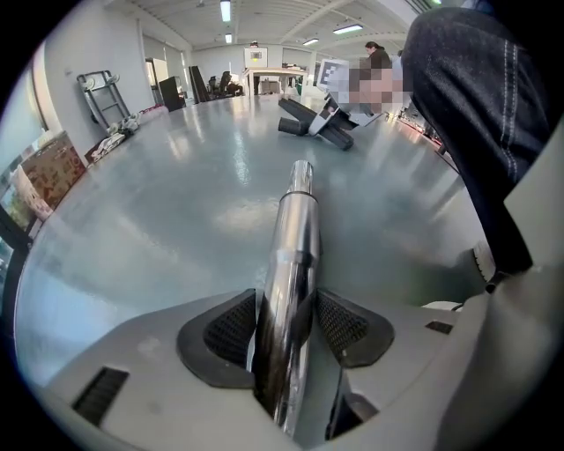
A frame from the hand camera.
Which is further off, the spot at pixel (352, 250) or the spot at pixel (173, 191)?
the spot at pixel (173, 191)
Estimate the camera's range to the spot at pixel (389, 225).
approximately 17cm
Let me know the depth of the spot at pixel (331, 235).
approximately 16cm
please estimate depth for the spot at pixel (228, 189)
approximately 20cm
